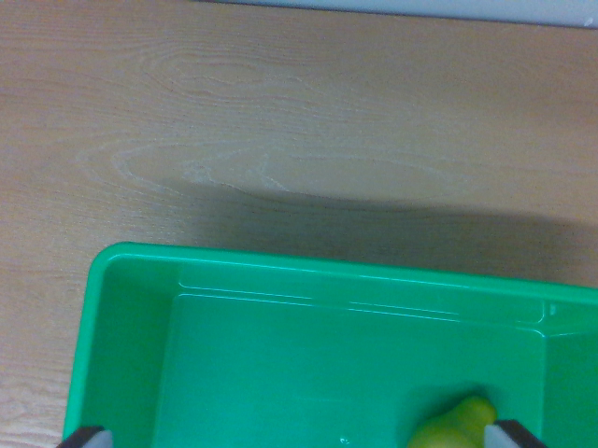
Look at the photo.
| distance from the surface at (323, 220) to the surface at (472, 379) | 0.196 m |
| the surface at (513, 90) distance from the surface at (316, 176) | 0.206 m |
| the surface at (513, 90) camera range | 0.551 m |
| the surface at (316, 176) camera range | 0.545 m |
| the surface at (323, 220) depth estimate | 0.540 m |
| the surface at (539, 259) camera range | 0.530 m |
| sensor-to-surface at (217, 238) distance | 0.540 m |
